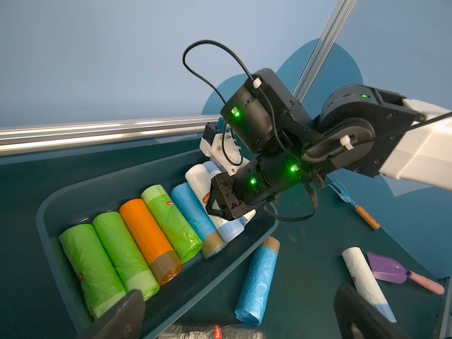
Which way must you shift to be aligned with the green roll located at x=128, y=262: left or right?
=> left
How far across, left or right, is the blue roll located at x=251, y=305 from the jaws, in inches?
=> right by 0.9 inches
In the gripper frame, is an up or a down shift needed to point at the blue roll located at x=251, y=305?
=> down
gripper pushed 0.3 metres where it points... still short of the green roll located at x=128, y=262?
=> no
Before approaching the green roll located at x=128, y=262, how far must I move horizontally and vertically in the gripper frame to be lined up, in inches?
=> left by 6.2 inches, down by 5.2 inches
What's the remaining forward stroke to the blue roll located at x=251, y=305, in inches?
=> 4.8 inches
